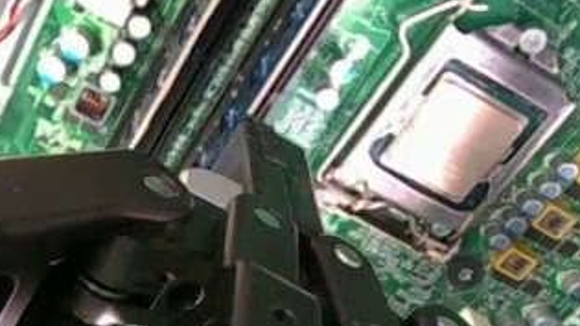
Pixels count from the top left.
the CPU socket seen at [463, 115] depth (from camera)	206 mm
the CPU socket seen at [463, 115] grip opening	65 mm
